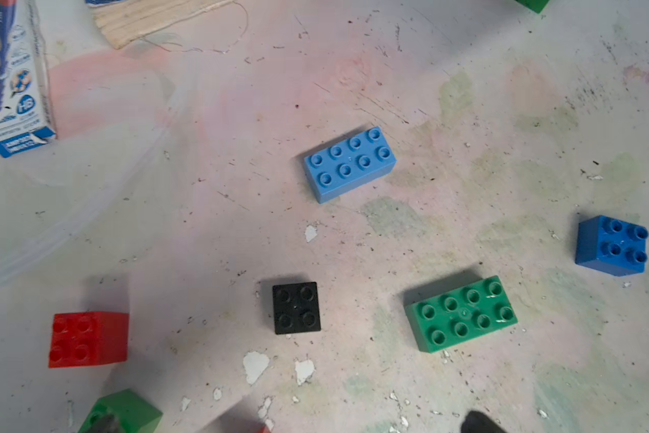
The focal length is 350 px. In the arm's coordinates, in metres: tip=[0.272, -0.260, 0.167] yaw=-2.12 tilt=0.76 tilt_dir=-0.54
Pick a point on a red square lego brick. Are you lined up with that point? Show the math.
Red square lego brick: at (88, 334)
Going straight down, the gripper lands at: (293, 365)
Error right in the image ≈ -0.130 m
Error up in the image ≈ 0.021 m
Image right, in the arm's axes = (cos(yaw), sin(yaw)) = (cos(-2.12), sin(-2.12)) = (-0.522, -0.853)
Image up, in the arm's axes = (-sin(yaw), cos(yaw)) = (0.853, -0.522)
Move = error right × image right + error up × image up = -0.130 × (-0.522, -0.853) + 0.021 × (0.853, -0.522) = (0.086, 0.100) m
Target = tip + move = (0.272, -0.260) + (0.086, 0.100) = (0.358, -0.160) m
Length of the move = √(0.086² + 0.100²) = 0.132 m
Lined up (within 0.02 m)? 0.132 ≥ 0.02, so no
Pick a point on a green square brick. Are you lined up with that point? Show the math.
Green square brick: at (139, 417)
Going straight down, the gripper lands at: (293, 365)
Error right in the image ≈ -0.098 m
Error up in the image ≈ -0.026 m
Image right, in the arm's axes = (cos(yaw), sin(yaw)) = (cos(-2.12), sin(-2.12)) = (-0.522, -0.853)
Image up, in the arm's axes = (-sin(yaw), cos(yaw)) = (0.853, -0.522)
Move = error right × image right + error up × image up = -0.098 × (-0.522, -0.853) + (-0.026) × (0.853, -0.522) = (0.029, 0.097) m
Target = tip + move = (0.272, -0.260) + (0.029, 0.097) = (0.301, -0.163) m
Length of the move = √(0.029² + 0.097²) = 0.101 m
Lined up (within 0.02 m)? 0.101 ≥ 0.02, so no
